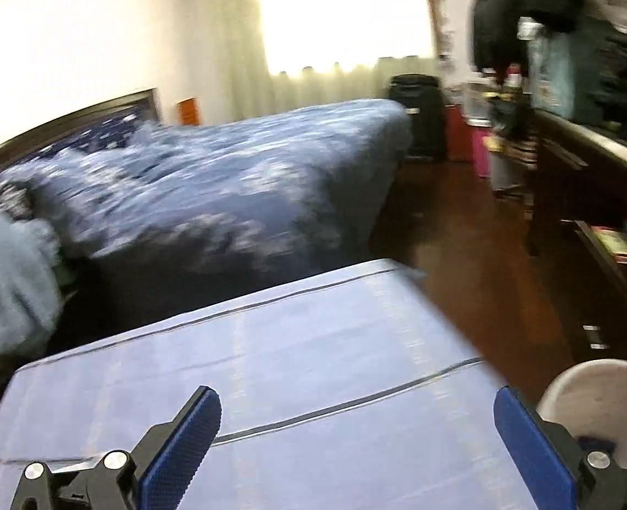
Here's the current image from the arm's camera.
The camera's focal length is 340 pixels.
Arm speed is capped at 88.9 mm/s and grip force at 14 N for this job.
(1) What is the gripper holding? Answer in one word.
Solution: Nothing
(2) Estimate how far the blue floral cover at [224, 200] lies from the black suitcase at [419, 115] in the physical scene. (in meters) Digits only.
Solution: 2.279
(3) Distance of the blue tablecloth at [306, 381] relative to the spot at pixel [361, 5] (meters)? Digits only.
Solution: 3.130
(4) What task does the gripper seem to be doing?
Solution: No clear task can be made out, as the open gripper is just over a cloth-covered surface in a bedroom.
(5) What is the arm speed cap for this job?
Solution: 88.9 mm/s
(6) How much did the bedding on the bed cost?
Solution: The photo can't show what the bedding cost.
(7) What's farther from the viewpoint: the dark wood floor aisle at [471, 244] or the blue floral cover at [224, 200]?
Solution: dark wood floor aisle
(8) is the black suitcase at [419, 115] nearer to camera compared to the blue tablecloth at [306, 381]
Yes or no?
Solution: No.
